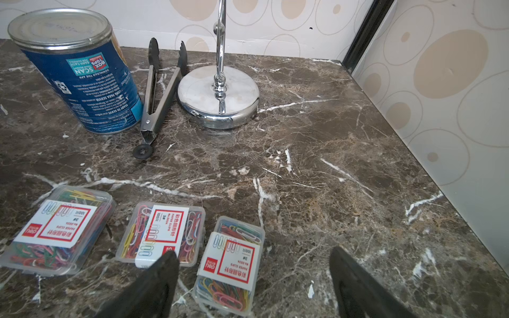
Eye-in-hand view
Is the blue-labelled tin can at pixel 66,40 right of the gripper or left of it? left
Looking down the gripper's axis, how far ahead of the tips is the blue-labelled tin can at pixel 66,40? 5.4 in
